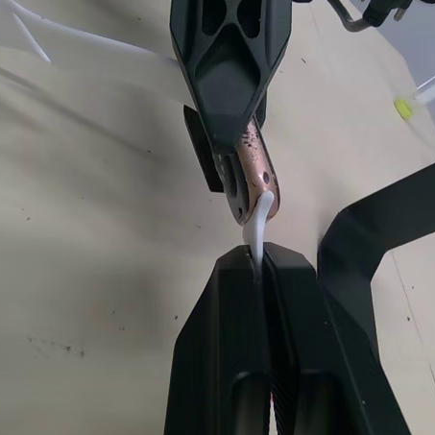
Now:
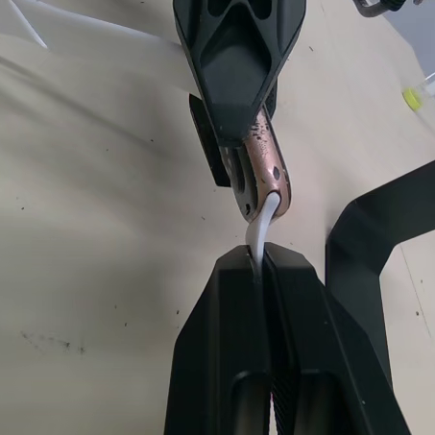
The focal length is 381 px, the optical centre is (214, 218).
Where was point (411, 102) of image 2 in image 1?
[402, 111]
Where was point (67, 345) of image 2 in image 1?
[68, 349]
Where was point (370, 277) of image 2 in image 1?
[361, 282]
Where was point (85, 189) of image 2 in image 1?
[85, 198]
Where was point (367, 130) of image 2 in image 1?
[359, 138]
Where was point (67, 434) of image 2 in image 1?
[67, 434]
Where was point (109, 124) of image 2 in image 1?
[108, 134]
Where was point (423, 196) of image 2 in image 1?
[413, 204]
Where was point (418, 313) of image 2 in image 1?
[409, 318]
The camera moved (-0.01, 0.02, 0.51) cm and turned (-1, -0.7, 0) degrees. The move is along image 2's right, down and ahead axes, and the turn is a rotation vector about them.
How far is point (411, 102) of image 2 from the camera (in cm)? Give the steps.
In image 1: (402, 111)
Lens distortion: small
Without the rotation = (402, 111) rotated by (1, 0.7, 0) degrees = (409, 103)
Parallax in x = 409 − 411 = -2 px, too small to triangulate
Estimated depth ≈ 54.7 cm
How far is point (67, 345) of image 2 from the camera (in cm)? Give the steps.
In image 1: (68, 349)
Lens distortion: small
Without the rotation = (68, 349) rotated by (1, 0.7, 0) degrees = (74, 341)
Parallax in x = 74 − 67 = 7 px, too small to triangulate
Estimated depth ≈ 11.1 cm
